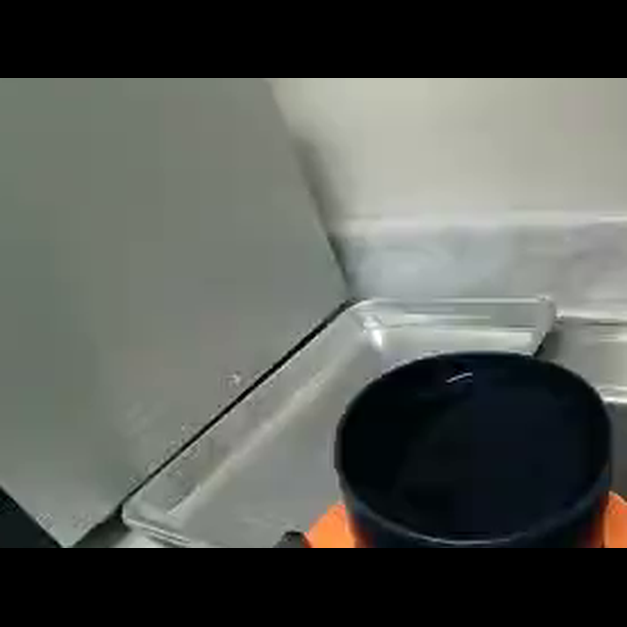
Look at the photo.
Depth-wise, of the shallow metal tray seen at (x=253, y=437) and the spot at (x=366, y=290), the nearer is the shallow metal tray seen at (x=253, y=437).
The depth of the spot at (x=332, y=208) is 65 centimetres.
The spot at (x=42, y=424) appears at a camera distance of 39 centimetres.
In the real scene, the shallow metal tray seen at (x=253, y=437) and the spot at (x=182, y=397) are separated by 7 centimetres, point to point.
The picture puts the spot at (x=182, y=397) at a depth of 46 centimetres.
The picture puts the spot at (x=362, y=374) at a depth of 55 centimetres.
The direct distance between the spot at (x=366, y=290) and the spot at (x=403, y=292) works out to 5 centimetres.
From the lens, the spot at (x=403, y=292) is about 60 centimetres away.
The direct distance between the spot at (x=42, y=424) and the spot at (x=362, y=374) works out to 26 centimetres.
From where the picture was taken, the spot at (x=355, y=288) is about 64 centimetres away.
